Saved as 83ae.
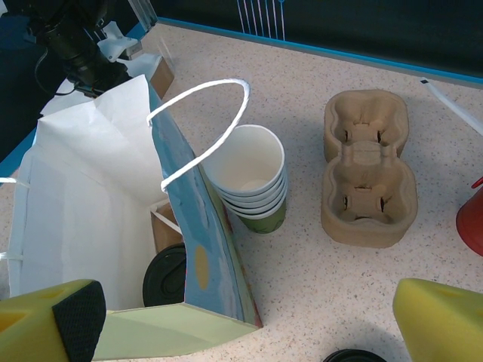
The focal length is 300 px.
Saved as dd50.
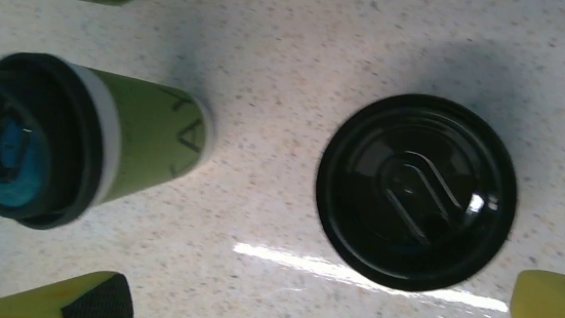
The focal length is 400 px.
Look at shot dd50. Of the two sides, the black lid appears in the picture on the left.
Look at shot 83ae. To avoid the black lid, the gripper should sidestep right.
